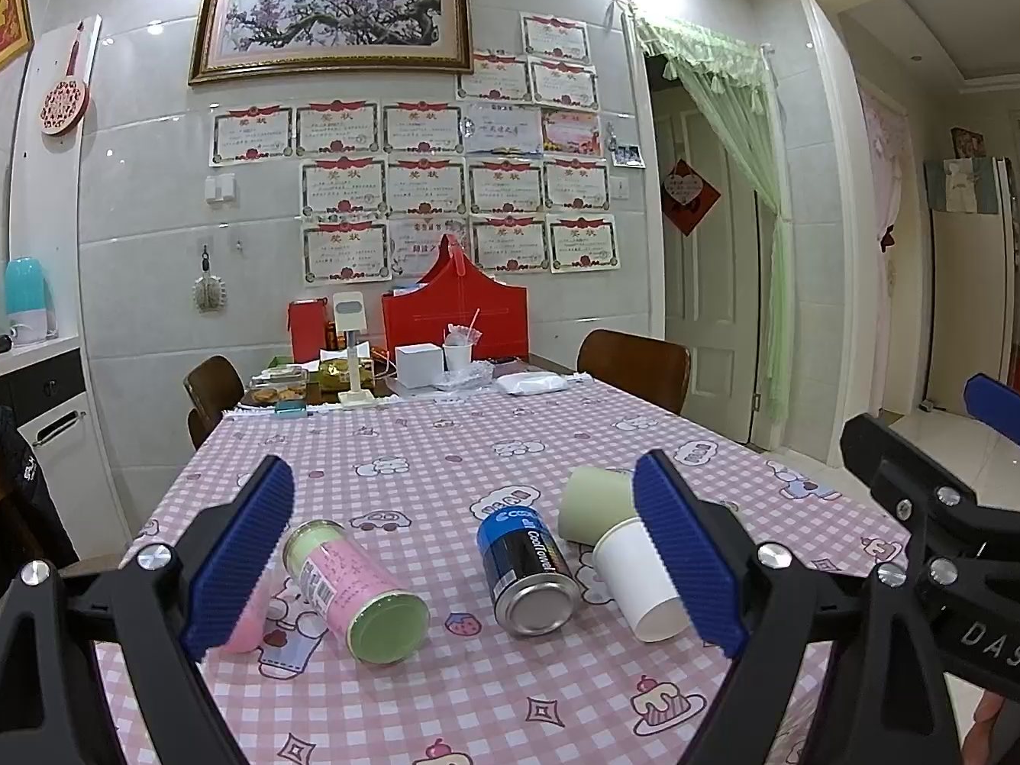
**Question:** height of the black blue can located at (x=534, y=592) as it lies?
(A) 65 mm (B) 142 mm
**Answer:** A

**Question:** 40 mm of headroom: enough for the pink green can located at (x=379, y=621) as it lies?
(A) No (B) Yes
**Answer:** A

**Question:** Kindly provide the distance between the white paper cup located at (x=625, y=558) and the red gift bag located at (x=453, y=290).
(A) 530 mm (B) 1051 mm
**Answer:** B

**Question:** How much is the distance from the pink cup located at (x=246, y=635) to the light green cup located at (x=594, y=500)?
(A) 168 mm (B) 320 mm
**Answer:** B

